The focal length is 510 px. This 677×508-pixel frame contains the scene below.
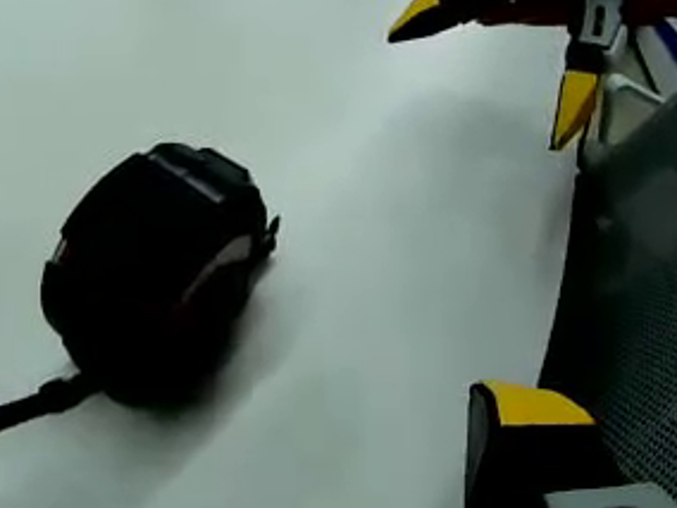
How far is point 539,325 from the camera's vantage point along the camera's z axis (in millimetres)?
277

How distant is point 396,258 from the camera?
27.9 cm

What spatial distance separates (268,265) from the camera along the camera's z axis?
25.0 centimetres

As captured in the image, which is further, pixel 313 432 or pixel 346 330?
pixel 346 330

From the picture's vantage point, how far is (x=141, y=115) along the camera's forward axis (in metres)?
0.295

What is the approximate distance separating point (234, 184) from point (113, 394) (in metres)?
0.098

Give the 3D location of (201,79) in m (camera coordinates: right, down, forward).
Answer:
(-0.098, -0.126, 0.341)

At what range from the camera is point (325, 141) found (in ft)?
1.085

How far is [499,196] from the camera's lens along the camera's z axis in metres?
0.346

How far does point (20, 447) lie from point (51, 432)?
1.4cm

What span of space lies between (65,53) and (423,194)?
11.09 inches

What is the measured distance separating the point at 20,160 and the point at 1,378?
136 mm

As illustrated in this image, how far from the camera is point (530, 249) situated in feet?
1.042

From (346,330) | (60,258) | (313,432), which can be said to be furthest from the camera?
(346,330)

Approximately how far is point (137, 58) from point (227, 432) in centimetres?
28.8

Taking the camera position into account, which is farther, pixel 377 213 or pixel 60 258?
pixel 377 213

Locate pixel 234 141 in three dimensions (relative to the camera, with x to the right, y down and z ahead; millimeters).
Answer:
(-64, -69, 304)

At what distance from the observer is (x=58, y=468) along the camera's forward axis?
155mm

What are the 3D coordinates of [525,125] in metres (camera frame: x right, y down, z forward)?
(0.179, -0.109, 0.439)

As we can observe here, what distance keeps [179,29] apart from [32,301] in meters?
0.290

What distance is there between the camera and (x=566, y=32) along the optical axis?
29.30 inches

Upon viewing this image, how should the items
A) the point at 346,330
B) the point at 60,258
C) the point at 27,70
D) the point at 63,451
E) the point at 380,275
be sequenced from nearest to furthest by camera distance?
1. the point at 60,258
2. the point at 63,451
3. the point at 346,330
4. the point at 380,275
5. the point at 27,70

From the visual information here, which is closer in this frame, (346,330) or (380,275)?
(346,330)
